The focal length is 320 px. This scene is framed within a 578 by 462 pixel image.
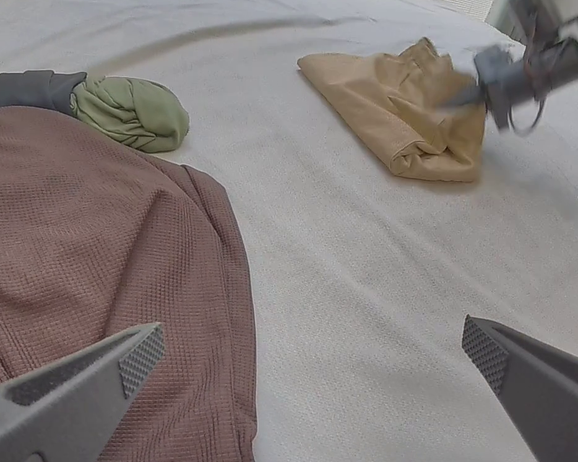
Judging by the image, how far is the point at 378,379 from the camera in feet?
0.66

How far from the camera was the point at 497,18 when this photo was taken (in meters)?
1.30

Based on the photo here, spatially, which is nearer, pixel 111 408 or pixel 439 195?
pixel 111 408

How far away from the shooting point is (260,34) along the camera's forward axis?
50.7 cm

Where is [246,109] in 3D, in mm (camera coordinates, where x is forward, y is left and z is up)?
(357, 51, 142)

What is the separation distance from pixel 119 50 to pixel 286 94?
27.7 cm

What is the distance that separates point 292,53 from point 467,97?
0.29 m

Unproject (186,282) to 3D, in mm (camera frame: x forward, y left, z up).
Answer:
(208, 67, -35)

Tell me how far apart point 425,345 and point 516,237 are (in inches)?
6.96

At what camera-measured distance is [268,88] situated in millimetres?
393

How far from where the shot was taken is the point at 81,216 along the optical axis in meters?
0.19

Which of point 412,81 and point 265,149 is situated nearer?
point 265,149

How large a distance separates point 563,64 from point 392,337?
13.78 inches

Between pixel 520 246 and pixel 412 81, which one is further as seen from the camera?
pixel 412 81

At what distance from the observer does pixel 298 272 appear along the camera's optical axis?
24.5 centimetres

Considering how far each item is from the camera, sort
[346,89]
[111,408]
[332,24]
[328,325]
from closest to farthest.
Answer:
[111,408]
[328,325]
[346,89]
[332,24]

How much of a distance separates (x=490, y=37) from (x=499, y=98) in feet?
2.97

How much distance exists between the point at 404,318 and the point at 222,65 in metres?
0.40

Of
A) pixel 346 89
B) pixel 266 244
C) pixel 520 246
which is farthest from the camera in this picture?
pixel 346 89

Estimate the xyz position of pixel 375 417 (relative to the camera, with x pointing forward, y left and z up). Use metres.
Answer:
(0.185, -0.051, -0.117)

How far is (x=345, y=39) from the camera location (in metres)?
0.56

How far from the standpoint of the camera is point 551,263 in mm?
278

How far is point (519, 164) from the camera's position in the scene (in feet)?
1.24
